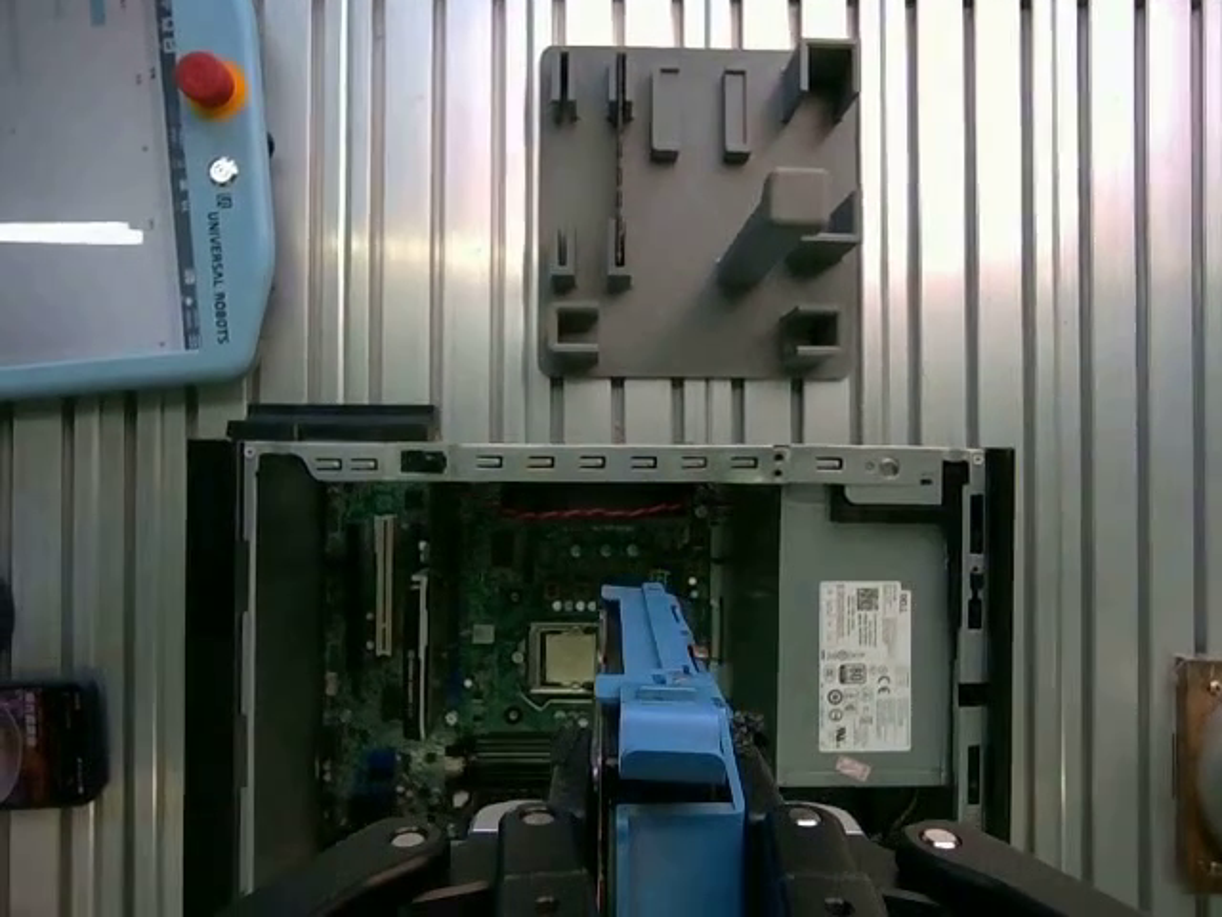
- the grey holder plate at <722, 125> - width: 7.9in.
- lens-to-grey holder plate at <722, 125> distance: 19.2in.
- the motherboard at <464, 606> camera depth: 18.8in.
